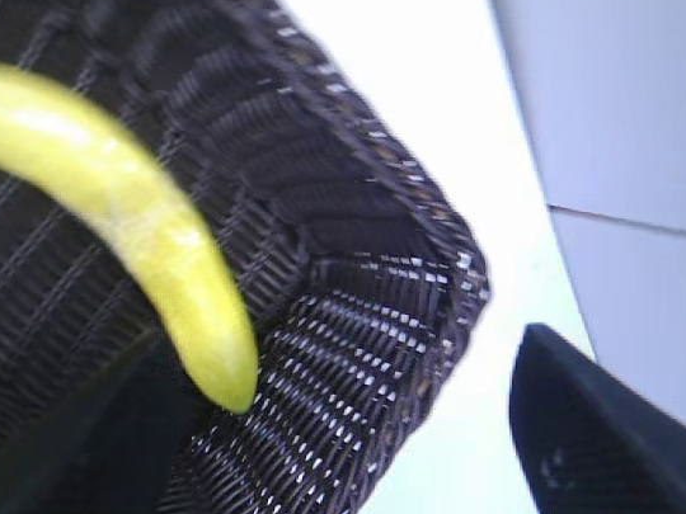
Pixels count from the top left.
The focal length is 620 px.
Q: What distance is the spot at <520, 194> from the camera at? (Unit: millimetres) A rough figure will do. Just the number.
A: 393
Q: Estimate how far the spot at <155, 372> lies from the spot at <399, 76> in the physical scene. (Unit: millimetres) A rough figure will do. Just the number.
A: 276
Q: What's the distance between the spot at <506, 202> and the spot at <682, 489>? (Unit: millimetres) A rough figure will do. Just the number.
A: 329
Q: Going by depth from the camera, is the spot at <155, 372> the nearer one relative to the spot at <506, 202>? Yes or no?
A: Yes.
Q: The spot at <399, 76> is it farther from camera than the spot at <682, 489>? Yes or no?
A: Yes.
